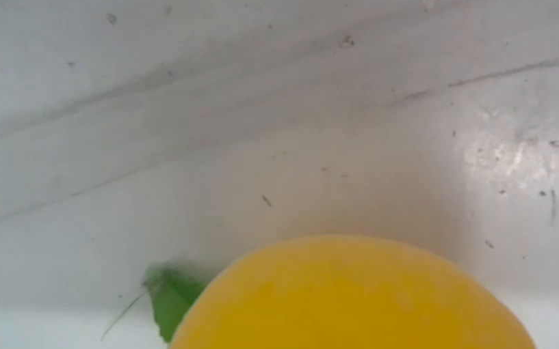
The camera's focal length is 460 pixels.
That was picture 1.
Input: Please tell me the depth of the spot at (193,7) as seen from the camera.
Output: From the viewpoint of this photo, the spot at (193,7) is 9.0 cm away.
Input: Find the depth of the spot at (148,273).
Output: The depth of the spot at (148,273) is 12.0 cm.
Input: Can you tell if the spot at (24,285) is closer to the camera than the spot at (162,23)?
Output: no
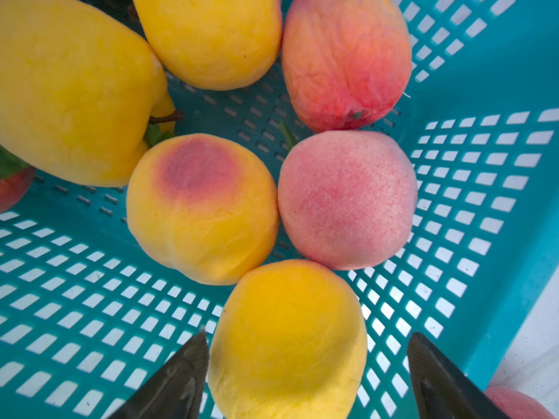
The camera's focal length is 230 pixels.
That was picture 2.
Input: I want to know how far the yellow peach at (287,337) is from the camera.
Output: The yellow peach at (287,337) appears at a camera distance of 9.3 cm.
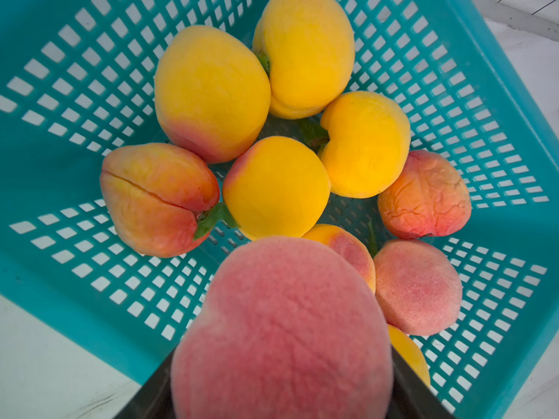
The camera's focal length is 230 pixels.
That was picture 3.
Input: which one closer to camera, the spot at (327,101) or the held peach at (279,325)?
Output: In the comparison between the spot at (327,101) and the held peach at (279,325), the closer to the camera is the held peach at (279,325).
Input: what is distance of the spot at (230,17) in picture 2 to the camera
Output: The camera is separated from the spot at (230,17) in picture 2 by 10.5 cm.
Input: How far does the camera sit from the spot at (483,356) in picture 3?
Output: The spot at (483,356) in picture 3 lies at roughly 18.4 cm from the camera.
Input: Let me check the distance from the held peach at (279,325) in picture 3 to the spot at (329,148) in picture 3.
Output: The distance separating the held peach at (279,325) in picture 3 and the spot at (329,148) in picture 3 is roughly 13.8 cm.
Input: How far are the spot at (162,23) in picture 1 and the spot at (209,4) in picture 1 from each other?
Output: The segment joining the spot at (162,23) in picture 1 and the spot at (209,4) in picture 1 has a length of 1.0 cm.
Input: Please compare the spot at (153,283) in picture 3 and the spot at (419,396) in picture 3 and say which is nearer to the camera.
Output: Comparing how far the spot at (153,283) in picture 3 and the spot at (419,396) in picture 3 are from the camera, the nearer is the spot at (419,396) in picture 3.
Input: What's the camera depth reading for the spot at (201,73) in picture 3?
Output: From the lens, the spot at (201,73) in picture 3 is about 13.2 cm away.
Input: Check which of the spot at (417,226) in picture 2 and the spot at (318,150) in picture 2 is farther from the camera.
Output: Of the spot at (417,226) in picture 2 and the spot at (318,150) in picture 2, the more distant from the viewpoint is the spot at (417,226) in picture 2.
